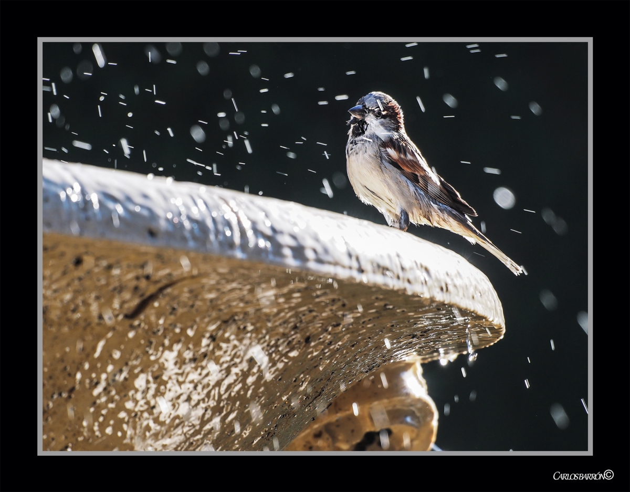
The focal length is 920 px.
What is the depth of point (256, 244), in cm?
28.3
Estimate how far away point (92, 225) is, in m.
0.269
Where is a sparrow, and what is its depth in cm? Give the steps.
Pixel: (403, 175)
Opposite edges: (348, 110), (516, 274)
Size in pixels = sqrt((516 - 348)^2 + (274 - 110)^2) = 235 px
True size ≈ 14.3 cm
Depth = focal length * true size / size in pixels = 920 * 14.3 / 235 = 56.0 cm
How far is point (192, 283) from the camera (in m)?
0.292
